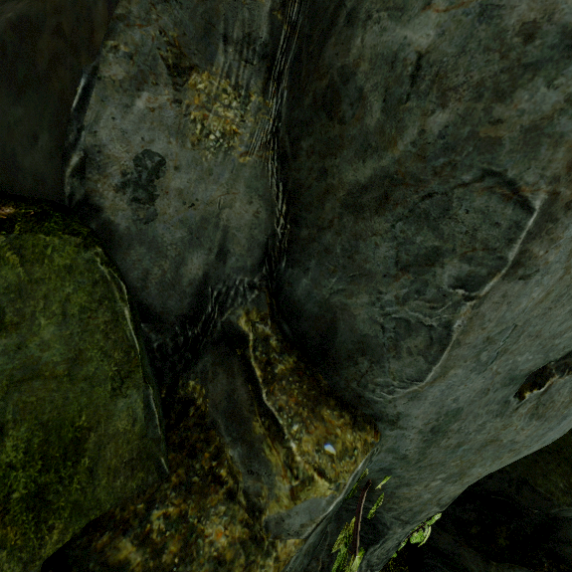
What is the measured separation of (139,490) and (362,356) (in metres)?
1.19

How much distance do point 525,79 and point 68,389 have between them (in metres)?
1.92

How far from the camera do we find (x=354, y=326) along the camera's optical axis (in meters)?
1.65

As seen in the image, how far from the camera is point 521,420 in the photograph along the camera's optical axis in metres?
2.17

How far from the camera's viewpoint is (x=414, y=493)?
98.3 inches

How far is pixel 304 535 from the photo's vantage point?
58.1 inches

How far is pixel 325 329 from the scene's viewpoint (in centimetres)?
176

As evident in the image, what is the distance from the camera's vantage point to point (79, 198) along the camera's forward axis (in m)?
1.35

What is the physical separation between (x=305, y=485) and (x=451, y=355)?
0.89 metres

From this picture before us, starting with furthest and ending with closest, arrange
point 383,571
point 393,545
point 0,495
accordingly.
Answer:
point 383,571
point 393,545
point 0,495

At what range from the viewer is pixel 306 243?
1626 millimetres

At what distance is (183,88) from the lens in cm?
147

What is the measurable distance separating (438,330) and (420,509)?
2.16 metres

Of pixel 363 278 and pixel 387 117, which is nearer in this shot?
pixel 387 117

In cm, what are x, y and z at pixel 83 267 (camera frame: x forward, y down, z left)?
(127, -7, 80)

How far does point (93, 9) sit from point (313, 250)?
1336 millimetres

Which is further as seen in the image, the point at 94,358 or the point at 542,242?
the point at 94,358

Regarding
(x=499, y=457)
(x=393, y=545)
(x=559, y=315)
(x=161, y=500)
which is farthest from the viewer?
(x=393, y=545)

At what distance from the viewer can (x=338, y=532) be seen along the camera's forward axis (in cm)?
299

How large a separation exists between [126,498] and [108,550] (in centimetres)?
17

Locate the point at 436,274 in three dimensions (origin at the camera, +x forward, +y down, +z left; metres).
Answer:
(1.35, -0.05, -0.65)

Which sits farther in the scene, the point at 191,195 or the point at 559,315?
the point at 559,315

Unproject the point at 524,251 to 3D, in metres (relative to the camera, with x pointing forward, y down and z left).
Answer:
(1.20, -0.13, -0.92)
